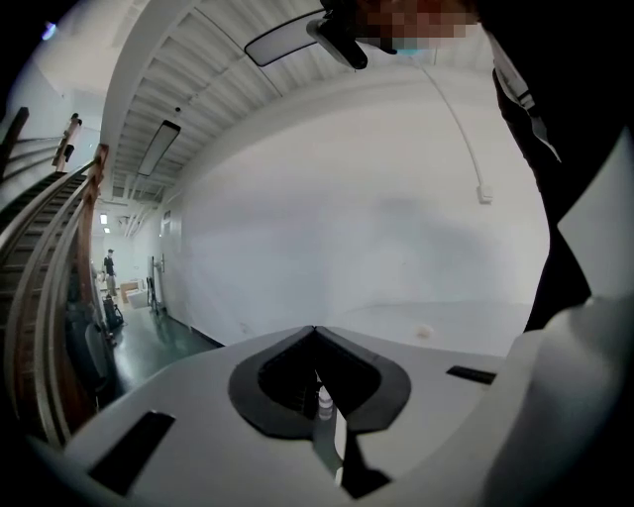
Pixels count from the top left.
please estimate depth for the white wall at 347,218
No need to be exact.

Approx. 33 in.

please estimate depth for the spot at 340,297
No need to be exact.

Approx. 34 in.

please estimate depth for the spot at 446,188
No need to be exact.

Approx. 24 in.

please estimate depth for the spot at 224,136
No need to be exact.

Approx. 51 in.

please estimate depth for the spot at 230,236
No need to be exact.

Approx. 48 in.

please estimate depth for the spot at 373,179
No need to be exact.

Approx. 30 in.

